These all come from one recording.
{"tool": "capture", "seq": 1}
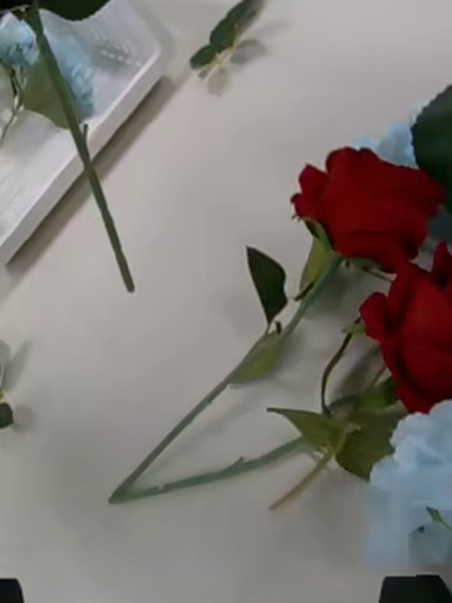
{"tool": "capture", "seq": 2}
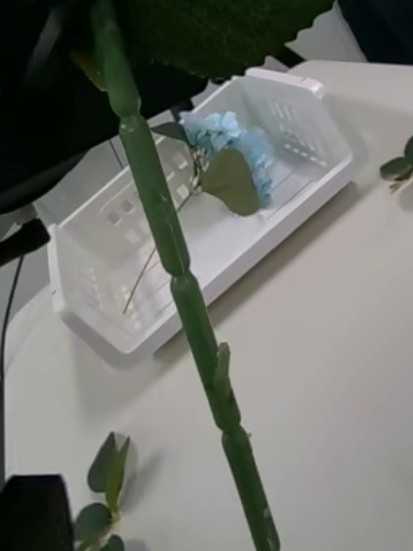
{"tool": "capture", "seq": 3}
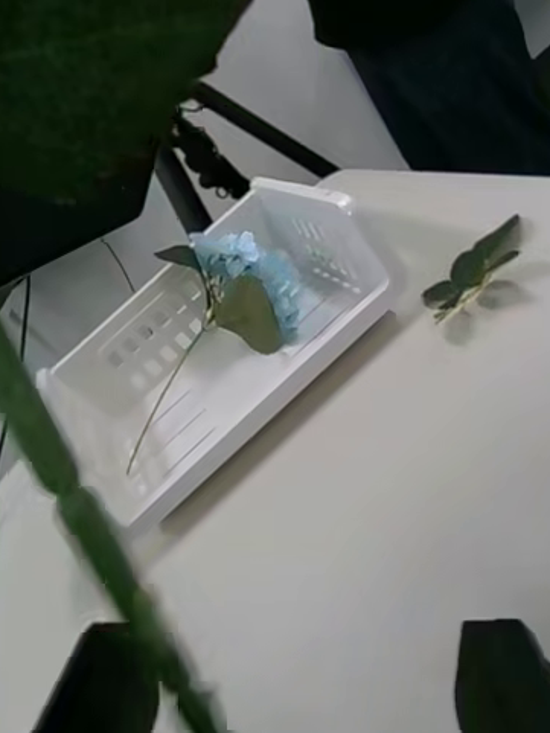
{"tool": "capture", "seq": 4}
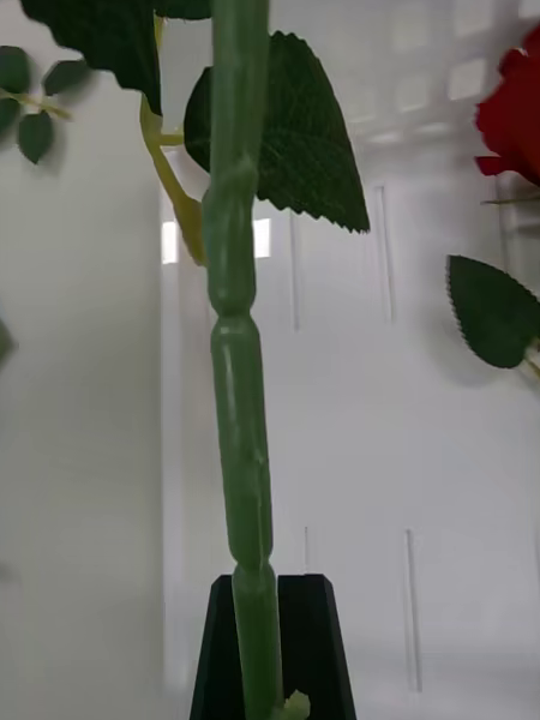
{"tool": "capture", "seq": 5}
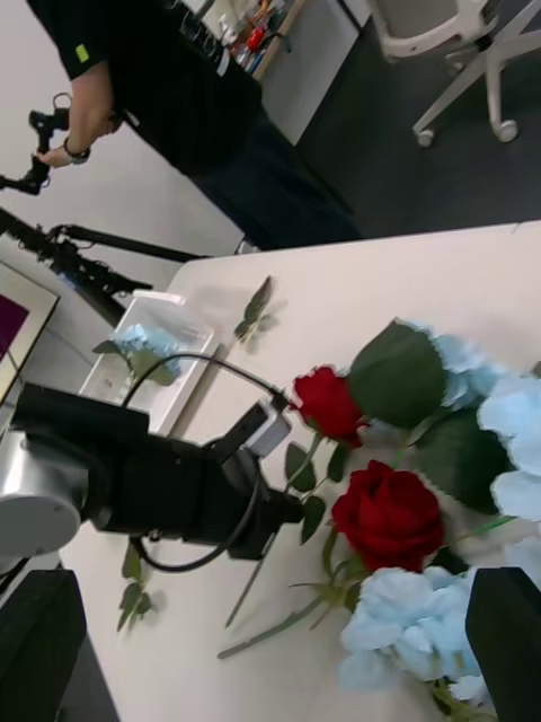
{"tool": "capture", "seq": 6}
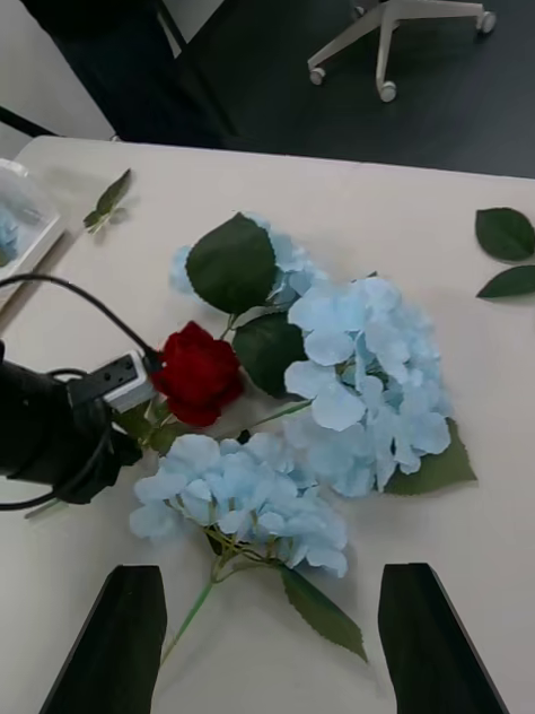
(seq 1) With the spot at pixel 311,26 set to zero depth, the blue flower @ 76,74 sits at 13 centimeters.
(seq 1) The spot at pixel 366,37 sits 53 centimeters from the camera.
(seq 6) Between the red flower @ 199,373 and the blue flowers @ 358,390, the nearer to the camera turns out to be the blue flowers.
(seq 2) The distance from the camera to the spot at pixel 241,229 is 66 centimeters.
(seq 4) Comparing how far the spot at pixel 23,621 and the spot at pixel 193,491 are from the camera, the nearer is the spot at pixel 193,491.
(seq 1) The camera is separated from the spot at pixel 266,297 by 39 centimeters.
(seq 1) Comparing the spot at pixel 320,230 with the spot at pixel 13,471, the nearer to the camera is the spot at pixel 320,230.
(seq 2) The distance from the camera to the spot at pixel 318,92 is 54 centimeters.
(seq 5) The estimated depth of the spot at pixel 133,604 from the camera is 64 centimeters.
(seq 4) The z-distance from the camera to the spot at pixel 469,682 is 22 centimeters.
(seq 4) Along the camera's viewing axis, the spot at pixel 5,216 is 35 centimeters out.
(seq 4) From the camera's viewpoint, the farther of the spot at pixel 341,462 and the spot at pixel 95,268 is the spot at pixel 95,268.
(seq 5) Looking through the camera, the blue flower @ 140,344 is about 87 centimeters away.
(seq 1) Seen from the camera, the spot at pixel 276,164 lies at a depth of 51 centimeters.
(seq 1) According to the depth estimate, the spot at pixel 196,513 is 39 centimeters from the camera.
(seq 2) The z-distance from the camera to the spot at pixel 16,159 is 13 centimeters.
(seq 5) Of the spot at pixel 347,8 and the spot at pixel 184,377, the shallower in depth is the spot at pixel 184,377.
